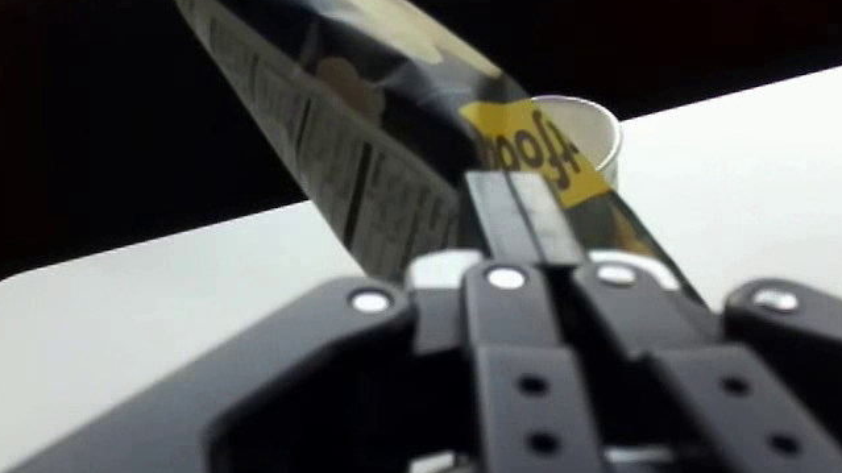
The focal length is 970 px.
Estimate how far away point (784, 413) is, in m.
0.09
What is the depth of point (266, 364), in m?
0.11
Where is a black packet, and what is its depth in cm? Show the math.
Pixel: (388, 61)
Edges: (281, 161), (451, 32)
Size in pixels = sqrt((451 - 281)^2 + (161 - 32)^2) = 213 px
True size ≈ 4.4 cm
Distance = focal length * true size / size in pixels = 970 * 4.4 / 213 = 20.0 cm
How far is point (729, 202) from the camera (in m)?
0.57
